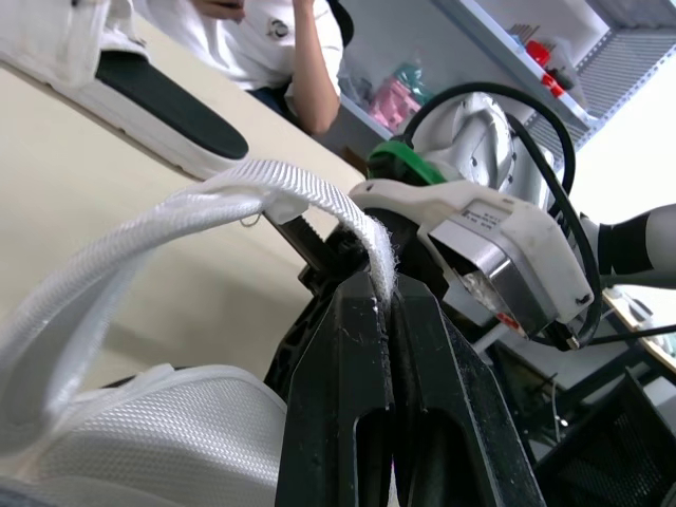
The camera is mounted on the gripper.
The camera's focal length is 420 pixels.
(1) Which object, the white shirt seen at (265, 32) or the white woven strap seen at (265, 185), has more distance to the camera?
Solution: The white shirt.
(2) Need depth of point (392, 194) from the camera.
Solution: Around 0.178 m.
(3) is point (191, 207) nearer to camera compared to point (206, 402)
Write 1 for yes and 0 for no.
Solution: 1
(4) For this image, determine the depth of point (56, 95).
Solution: Around 0.285 m.
(5) Find the depth of point (160, 221).
Solution: Around 0.067 m.
(6) Report the depth value at point (105, 398).
Solution: Around 0.092 m.
